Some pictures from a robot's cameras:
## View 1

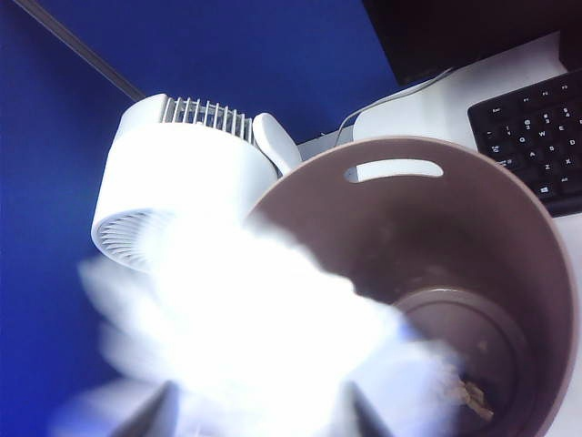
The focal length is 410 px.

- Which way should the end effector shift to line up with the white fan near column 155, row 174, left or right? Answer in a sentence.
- The side of the gripper that the white fan near column 155, row 174 is on is the left.
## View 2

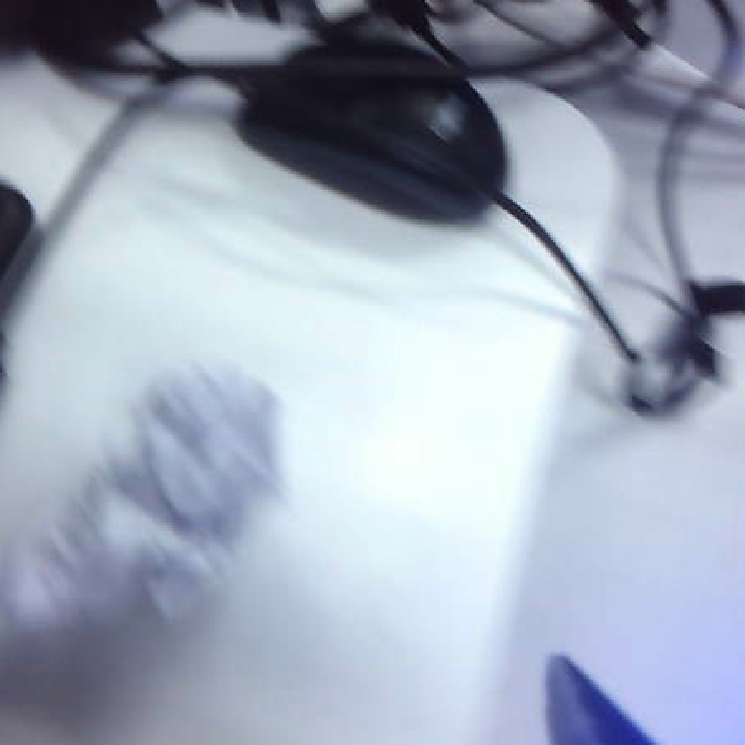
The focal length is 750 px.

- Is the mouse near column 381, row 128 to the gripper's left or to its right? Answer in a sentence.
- To grasp the mouse near column 381, row 128, the jaws have to slide right.
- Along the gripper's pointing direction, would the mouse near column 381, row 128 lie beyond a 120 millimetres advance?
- yes
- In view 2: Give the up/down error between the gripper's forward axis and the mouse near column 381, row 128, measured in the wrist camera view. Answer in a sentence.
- In the tool frame, the mouse near column 381, row 128's up/down displacement from the approach line is 22 millimetres up.
